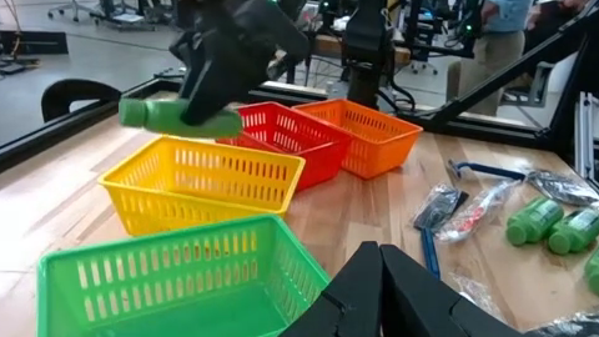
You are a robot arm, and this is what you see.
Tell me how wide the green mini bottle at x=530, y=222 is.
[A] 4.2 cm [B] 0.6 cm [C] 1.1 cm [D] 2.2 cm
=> [A] 4.2 cm
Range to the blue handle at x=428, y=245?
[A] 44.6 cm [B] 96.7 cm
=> [A] 44.6 cm
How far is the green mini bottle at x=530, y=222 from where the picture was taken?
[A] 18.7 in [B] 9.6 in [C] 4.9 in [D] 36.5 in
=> [A] 18.7 in
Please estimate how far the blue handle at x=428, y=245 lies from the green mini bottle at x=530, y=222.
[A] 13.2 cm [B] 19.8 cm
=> [A] 13.2 cm
